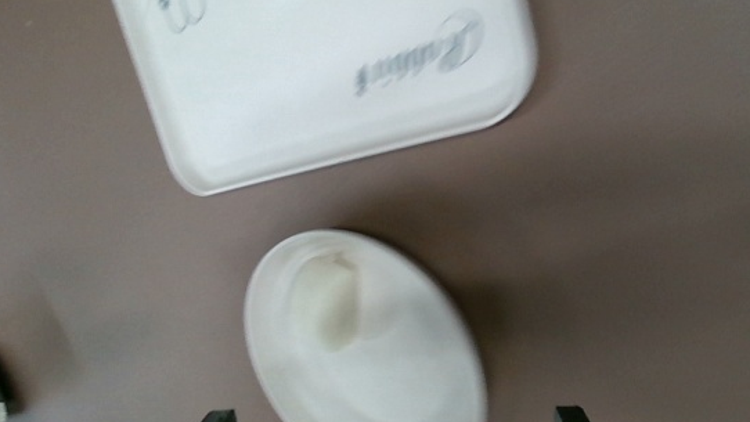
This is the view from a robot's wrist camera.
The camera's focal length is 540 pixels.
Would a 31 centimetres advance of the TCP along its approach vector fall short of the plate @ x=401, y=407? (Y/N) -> N
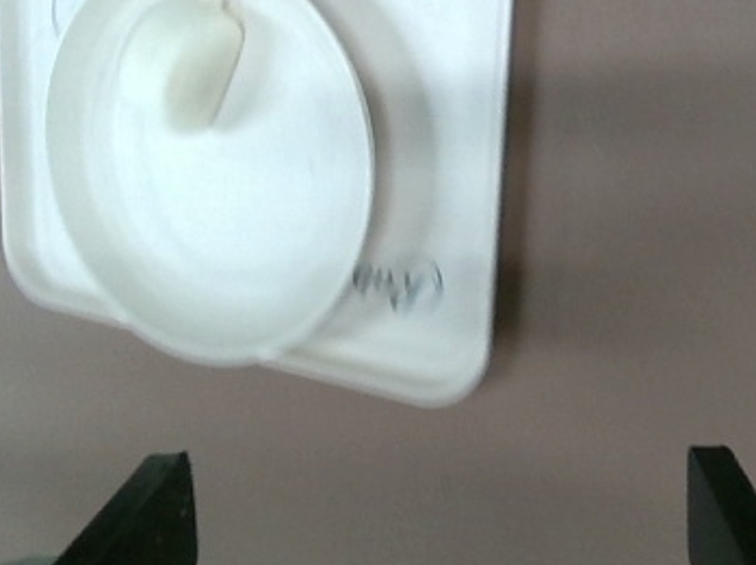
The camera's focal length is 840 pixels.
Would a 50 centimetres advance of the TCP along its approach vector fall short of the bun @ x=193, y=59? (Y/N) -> N
